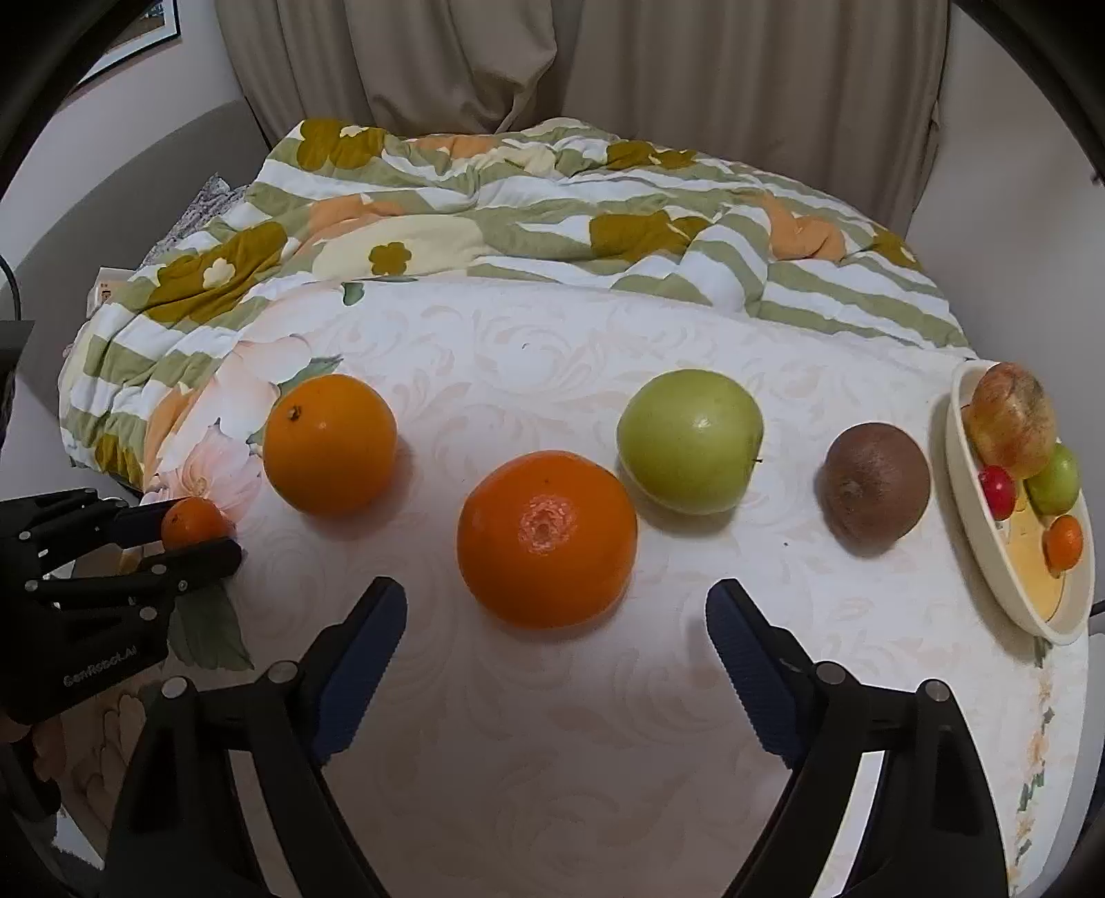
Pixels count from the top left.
Operator: From this photo, how wide is the green apple in m?
Robot: 0.050 m.
Operator: depth of the tablecloth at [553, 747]
In m, please.
Robot: 0.122 m.
